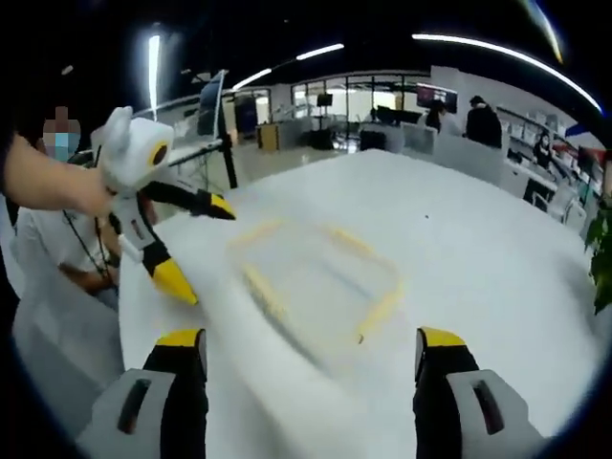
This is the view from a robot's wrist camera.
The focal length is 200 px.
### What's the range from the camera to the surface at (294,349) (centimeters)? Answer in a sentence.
The estimated depth of the surface at (294,349) from the camera is 18.4 cm.

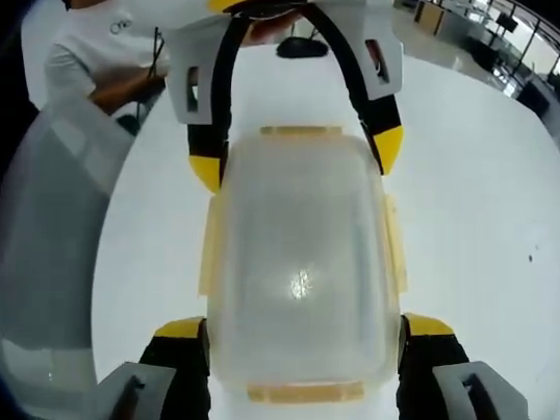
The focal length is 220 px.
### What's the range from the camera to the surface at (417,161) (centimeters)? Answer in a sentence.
The estimated depth of the surface at (417,161) from the camera is 22.5 cm.

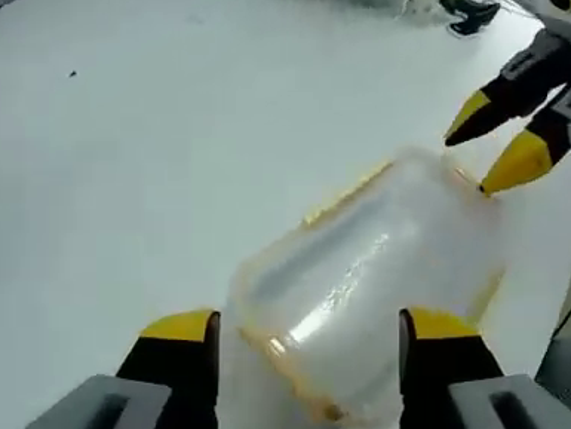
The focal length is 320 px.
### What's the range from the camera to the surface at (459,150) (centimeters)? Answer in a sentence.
The estimated depth of the surface at (459,150) from the camera is 31.8 cm.

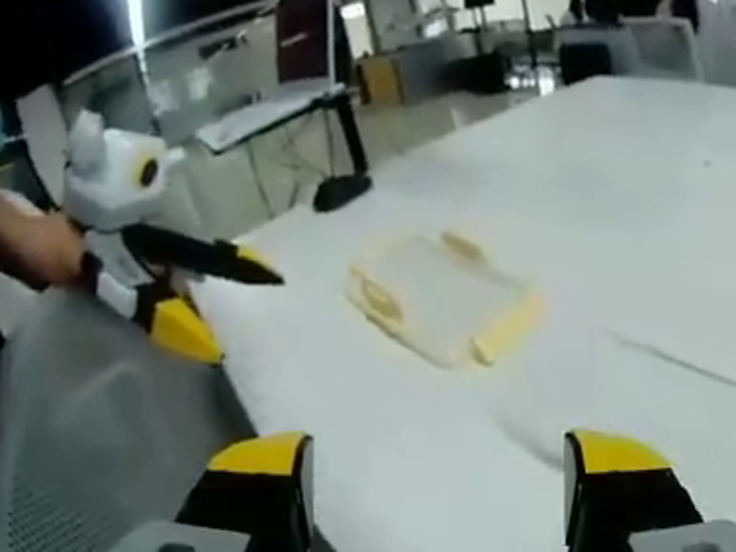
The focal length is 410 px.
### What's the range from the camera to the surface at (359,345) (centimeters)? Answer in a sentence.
The estimated depth of the surface at (359,345) from the camera is 34.1 cm.

